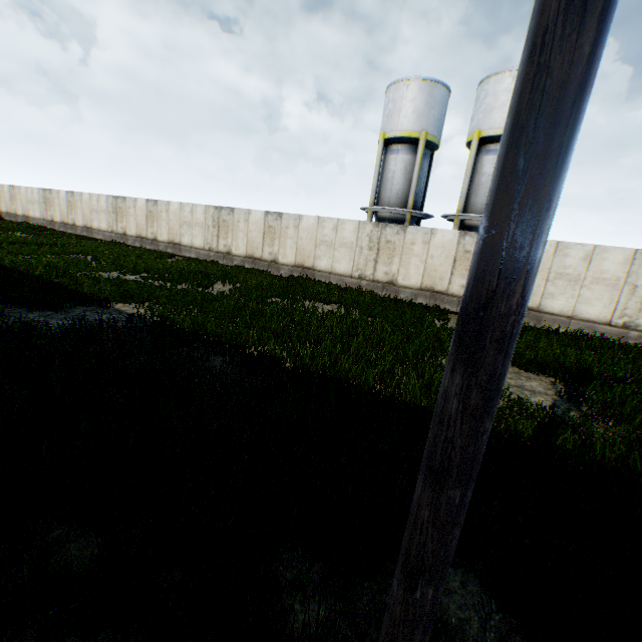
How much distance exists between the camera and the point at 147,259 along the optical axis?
54.5 feet

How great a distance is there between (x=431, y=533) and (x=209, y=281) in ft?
43.1

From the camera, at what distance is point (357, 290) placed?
16453 mm

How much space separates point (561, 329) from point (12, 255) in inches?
902

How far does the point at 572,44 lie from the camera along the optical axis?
90cm

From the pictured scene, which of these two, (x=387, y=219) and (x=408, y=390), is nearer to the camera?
(x=408, y=390)

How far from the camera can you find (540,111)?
954 mm

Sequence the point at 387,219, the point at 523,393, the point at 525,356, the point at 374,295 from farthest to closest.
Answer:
the point at 387,219 > the point at 374,295 > the point at 525,356 > the point at 523,393

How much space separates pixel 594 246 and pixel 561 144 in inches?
601

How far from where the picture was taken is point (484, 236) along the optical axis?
1.11 meters

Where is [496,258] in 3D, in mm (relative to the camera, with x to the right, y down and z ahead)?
(584, -209, 1071)

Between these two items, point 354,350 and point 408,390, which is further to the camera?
point 354,350

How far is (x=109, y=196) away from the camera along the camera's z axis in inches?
1017

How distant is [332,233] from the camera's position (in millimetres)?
17375

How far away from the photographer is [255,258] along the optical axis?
65.8 feet

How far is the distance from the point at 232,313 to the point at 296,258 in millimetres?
9886

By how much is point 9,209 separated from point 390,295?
1657 inches

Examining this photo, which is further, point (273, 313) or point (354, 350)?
point (273, 313)

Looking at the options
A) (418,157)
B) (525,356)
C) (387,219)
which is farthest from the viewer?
(387,219)

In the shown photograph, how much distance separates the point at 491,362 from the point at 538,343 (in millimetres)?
10699

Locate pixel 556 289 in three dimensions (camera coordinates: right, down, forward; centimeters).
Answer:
(966, -130, 1318)

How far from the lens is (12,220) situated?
3147 centimetres

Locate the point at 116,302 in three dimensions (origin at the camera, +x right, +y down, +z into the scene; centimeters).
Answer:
(-595, -54, 936)
